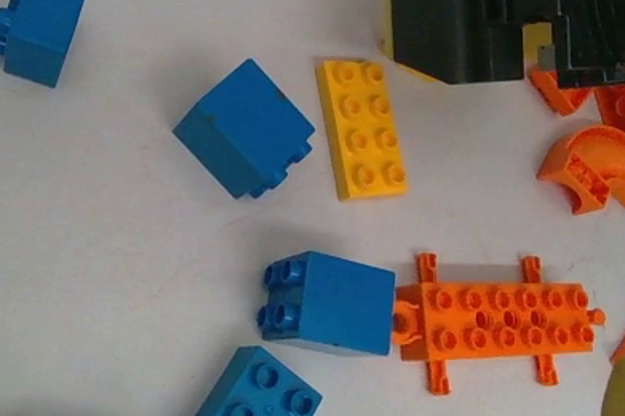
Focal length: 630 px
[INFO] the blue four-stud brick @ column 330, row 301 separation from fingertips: 13.5 cm
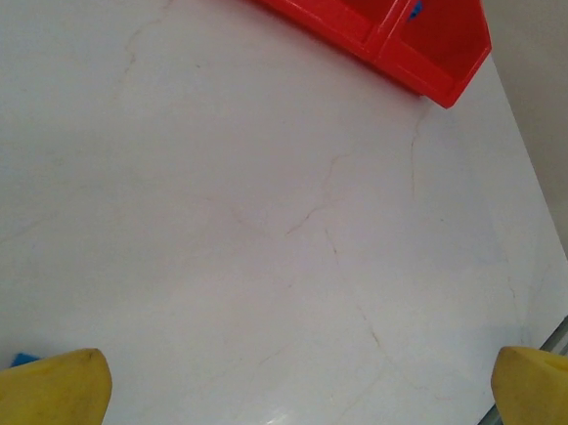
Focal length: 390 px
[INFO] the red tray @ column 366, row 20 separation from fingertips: 31.0 cm
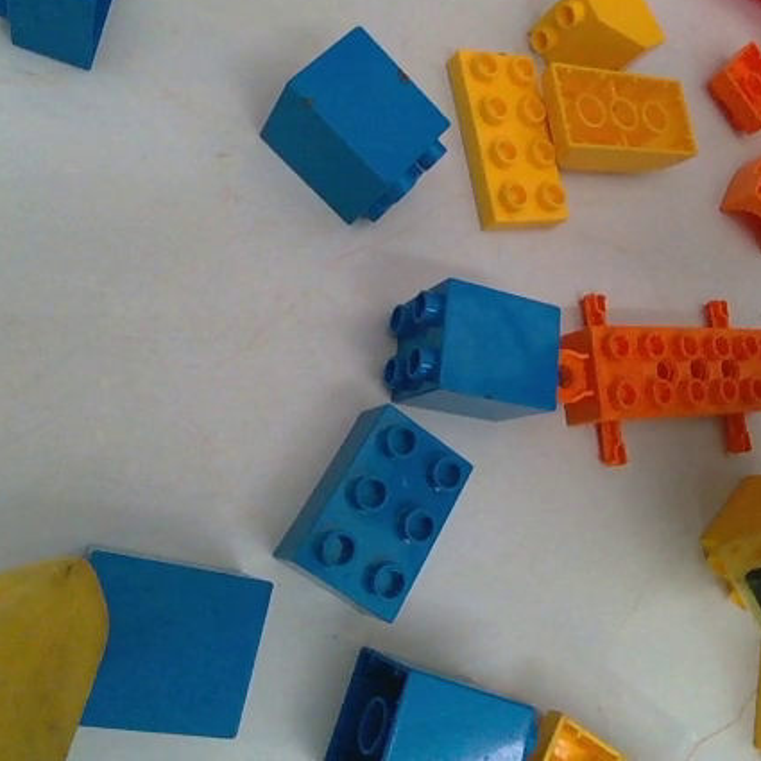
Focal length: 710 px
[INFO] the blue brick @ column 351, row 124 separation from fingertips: 13.5 cm
